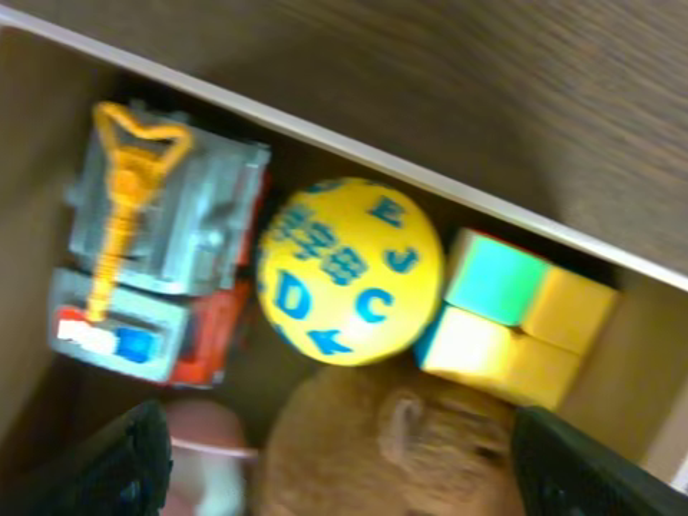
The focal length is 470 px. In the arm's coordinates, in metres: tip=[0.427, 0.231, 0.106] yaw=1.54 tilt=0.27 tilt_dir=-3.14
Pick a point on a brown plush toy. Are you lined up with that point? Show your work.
Brown plush toy: pixel (393, 452)
Going straight down, the gripper lands at: (347, 345)
Gap right in the picture ≈ 0.014 m
Gap up in the picture ≈ -0.032 m
Picture right, in the arm's axes = (cos(yaw), sin(yaw)) = (cos(1.54), sin(1.54)) = (0.031, 1.000)
Picture up, in the arm's axes = (-sin(yaw), cos(yaw)) = (-1.000, 0.031)
Move = gap right × picture right + gap up × picture up = 0.014 × (0.031, 1.000) + (-0.032) × (-1.000, 0.031) = (0.032, 0.013) m
New position = tip + move = (0.427, 0.231) + (0.032, 0.013) = (0.459, 0.244) m
Distance to move = √(0.032² + 0.013²) = 0.035 m
Lined up (within 0.02 m)? 0.035 ≥ 0.02, so no
